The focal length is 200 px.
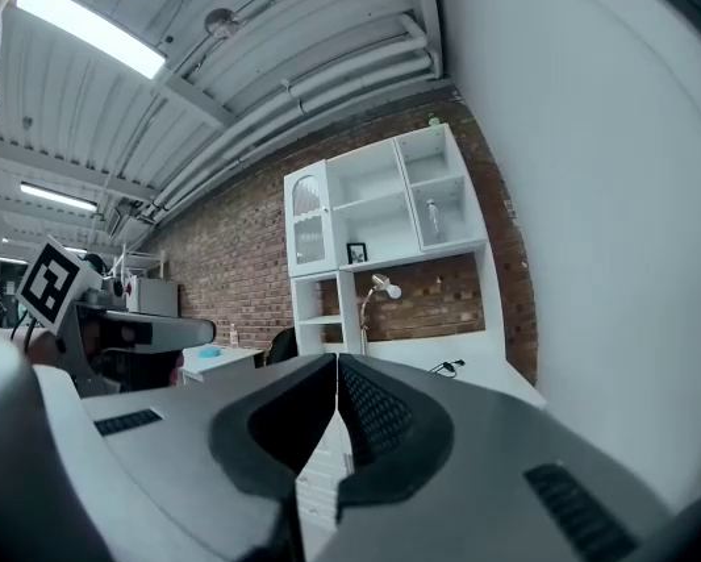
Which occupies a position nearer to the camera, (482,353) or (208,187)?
(482,353)

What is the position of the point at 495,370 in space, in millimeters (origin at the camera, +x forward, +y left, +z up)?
(665, -564, -360)

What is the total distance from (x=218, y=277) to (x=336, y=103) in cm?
188.8

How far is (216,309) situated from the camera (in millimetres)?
1760

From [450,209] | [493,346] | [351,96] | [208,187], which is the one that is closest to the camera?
[493,346]

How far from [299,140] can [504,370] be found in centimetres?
207.9

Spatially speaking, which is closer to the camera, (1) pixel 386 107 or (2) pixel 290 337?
(2) pixel 290 337

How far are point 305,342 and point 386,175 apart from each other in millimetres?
1103

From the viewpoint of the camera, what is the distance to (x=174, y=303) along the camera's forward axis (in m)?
1.95

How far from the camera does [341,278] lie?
39.13 inches

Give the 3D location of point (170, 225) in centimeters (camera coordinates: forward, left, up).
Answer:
(230.6, 274.9, 78.4)

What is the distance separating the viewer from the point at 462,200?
89.2cm

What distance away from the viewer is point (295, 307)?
41.63 inches

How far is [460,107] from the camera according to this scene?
3.279 ft

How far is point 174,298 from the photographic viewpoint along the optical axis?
1.95 m

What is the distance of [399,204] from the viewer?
101.2 cm

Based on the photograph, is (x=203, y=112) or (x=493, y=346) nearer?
(x=493, y=346)

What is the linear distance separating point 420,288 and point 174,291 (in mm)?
2699

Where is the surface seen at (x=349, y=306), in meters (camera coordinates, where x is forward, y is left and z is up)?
(1.050, 0.006, -0.132)

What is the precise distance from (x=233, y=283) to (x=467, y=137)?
2.19 metres

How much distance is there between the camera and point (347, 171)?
1.12 metres

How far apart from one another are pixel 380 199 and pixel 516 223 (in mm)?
802

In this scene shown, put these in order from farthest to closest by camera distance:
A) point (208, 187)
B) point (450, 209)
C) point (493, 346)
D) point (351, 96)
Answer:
point (208, 187)
point (351, 96)
point (450, 209)
point (493, 346)
